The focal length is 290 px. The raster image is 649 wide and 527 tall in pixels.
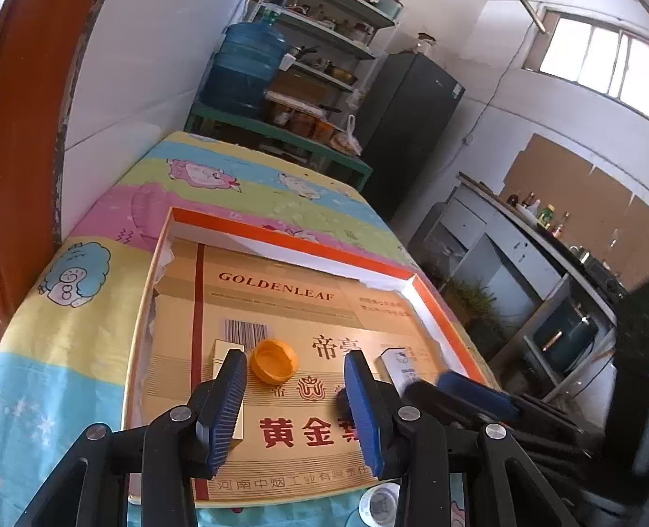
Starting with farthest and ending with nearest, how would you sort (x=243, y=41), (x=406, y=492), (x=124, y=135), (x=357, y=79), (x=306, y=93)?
(x=357, y=79) > (x=306, y=93) > (x=243, y=41) > (x=124, y=135) > (x=406, y=492)

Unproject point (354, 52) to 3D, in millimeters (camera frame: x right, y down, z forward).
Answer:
(286, -1735, 1952)

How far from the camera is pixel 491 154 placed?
1943 millimetres

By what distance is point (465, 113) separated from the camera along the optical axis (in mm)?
2179

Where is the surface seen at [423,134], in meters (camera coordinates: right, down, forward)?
(0.834, -1.071, 2.182)

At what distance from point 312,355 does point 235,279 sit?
3.70 inches

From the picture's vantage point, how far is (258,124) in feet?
3.425

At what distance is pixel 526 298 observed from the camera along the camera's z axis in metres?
1.328

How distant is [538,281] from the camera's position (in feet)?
3.442

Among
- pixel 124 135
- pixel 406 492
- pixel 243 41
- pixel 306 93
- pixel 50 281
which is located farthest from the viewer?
pixel 306 93

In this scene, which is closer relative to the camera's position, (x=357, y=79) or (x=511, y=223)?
(x=511, y=223)

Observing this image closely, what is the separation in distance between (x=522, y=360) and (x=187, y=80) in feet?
5.607

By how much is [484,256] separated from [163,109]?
1589 millimetres

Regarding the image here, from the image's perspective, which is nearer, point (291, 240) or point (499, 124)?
point (291, 240)

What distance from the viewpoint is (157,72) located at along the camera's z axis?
305 millimetres

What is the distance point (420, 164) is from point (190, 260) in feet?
8.130

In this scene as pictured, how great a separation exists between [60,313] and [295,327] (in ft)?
0.581

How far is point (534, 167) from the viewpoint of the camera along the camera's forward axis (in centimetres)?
157.4

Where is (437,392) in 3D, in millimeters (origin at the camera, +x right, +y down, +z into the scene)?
(60, 66, 134)

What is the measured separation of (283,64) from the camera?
4.158 feet

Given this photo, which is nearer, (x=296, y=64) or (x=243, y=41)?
(x=243, y=41)

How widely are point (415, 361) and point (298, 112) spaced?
3.780 feet

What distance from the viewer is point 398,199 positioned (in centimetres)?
251.4
